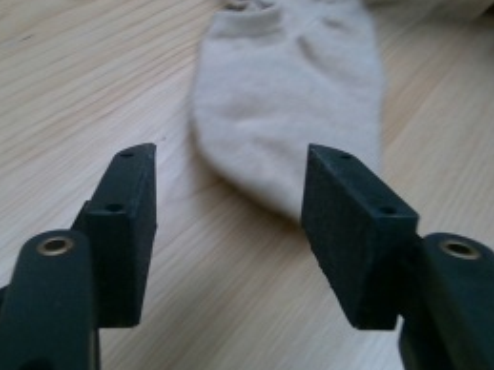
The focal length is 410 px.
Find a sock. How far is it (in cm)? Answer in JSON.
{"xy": [290, 75], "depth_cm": 18.4}
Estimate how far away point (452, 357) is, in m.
0.054
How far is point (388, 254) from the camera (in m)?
0.073
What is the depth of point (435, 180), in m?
0.166
